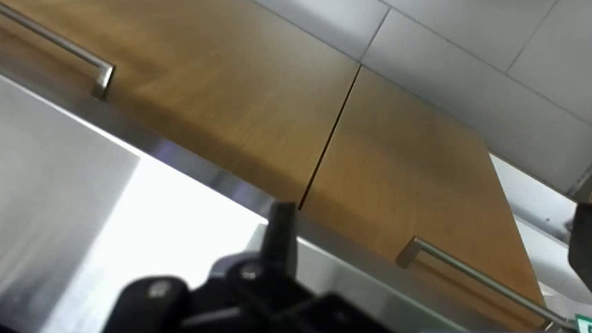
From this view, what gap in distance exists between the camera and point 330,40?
1.217 m

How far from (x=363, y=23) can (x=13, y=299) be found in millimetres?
925

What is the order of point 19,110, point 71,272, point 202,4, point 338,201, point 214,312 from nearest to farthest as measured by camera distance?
point 214,312 → point 19,110 → point 71,272 → point 338,201 → point 202,4

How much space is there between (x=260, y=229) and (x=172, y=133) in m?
0.146

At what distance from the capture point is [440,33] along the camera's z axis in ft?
3.791

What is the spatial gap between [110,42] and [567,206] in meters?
1.043

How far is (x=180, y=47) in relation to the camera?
2.245ft

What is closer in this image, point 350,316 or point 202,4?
point 350,316

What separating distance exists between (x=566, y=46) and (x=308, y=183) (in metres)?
0.878

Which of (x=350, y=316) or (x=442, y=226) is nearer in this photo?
(x=350, y=316)

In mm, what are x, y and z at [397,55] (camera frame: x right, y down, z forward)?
(242, -263, 1195)

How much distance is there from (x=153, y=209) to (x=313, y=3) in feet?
2.912

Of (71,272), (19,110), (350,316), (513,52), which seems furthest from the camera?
(513,52)

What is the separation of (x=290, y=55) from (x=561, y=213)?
75.4 cm

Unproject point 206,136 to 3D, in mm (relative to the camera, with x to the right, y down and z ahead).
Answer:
(-89, -30, 515)

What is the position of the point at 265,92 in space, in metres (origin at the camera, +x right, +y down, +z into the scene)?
(-0.041, -0.099, 0.693)

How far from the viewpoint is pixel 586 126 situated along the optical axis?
3.843ft

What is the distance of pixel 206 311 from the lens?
0.373 ft

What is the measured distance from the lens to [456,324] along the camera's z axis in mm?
400

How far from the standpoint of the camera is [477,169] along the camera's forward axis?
85.2 centimetres

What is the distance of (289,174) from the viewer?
0.529 m

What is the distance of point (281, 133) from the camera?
1.988 ft

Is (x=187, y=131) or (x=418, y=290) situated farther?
(x=187, y=131)
